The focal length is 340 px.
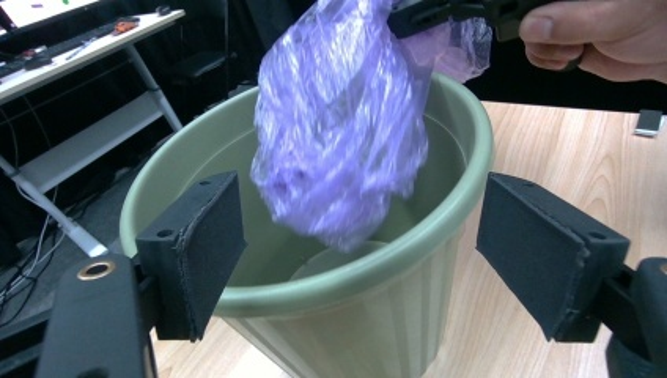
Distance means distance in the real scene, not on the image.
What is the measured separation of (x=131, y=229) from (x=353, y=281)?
133 mm

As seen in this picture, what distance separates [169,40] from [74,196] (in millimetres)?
1043

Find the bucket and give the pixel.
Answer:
[354,307]

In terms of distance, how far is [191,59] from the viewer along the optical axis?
6.506 ft

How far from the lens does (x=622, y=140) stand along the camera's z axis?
41.9 centimetres

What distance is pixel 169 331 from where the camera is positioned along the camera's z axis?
7.4 cm

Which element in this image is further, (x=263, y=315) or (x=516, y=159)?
(x=516, y=159)

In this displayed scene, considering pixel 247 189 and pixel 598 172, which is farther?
pixel 598 172

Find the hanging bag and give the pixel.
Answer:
[339, 134]

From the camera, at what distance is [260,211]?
12.01 inches

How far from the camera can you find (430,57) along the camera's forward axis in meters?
0.224

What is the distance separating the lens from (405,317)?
0.181m

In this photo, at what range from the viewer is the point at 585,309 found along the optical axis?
7.0cm

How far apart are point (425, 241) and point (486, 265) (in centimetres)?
24.2

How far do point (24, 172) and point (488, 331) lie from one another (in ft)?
6.537

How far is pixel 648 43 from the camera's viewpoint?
0.184 metres

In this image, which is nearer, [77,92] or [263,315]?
[263,315]

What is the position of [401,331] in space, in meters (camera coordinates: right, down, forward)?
(0.038, 0.079, 0.189)

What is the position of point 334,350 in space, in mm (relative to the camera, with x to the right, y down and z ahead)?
(0, 84, 178)
